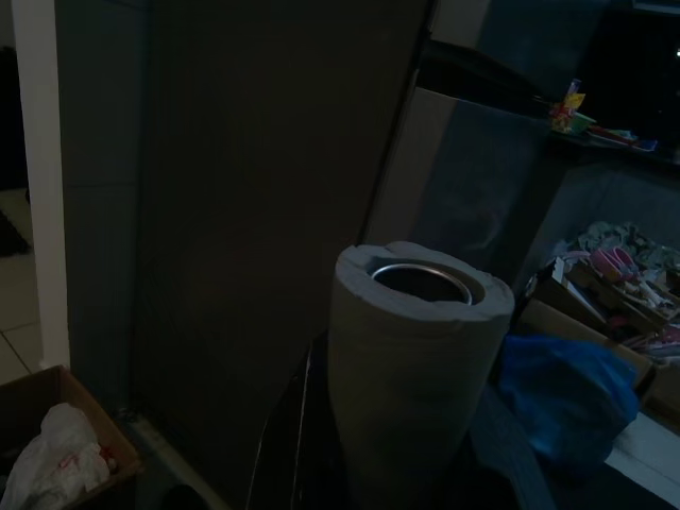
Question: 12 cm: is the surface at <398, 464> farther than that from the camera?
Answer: No.

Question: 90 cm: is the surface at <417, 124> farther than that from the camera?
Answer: No.

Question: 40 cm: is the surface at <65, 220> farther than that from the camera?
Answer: Yes.

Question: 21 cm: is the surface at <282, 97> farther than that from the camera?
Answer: Yes.

